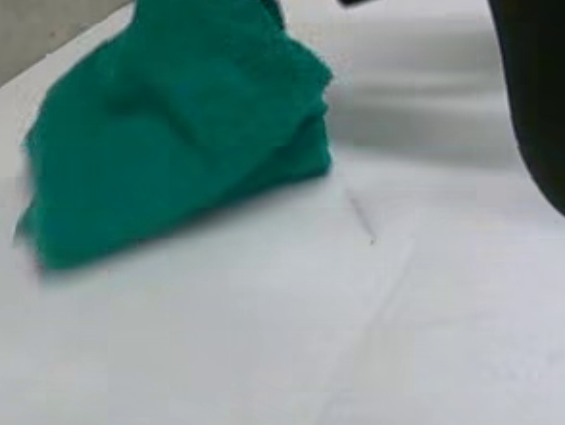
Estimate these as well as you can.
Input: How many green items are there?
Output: There is one green item.
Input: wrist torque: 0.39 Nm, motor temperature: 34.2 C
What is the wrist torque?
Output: The wrist torque is 0.39 Nm.
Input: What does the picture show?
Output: A crumpled green cloth rests on a white surface, with dark parts of a gripper at the edge of the view.
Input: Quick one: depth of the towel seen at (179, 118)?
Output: The distance between the camera and the towel seen at (179, 118) comes out to 44.4 cm.
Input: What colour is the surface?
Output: White.
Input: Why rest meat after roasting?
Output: Resting lets the juices settle back through the meat so it stays moist when cut.
